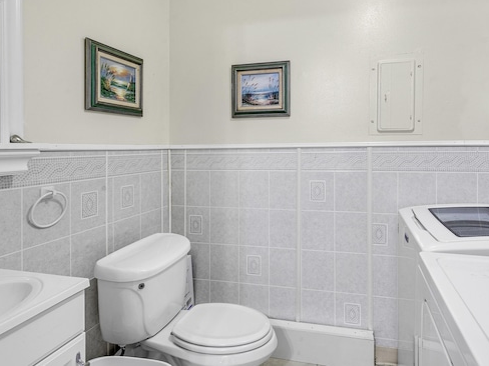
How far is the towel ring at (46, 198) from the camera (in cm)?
128.0
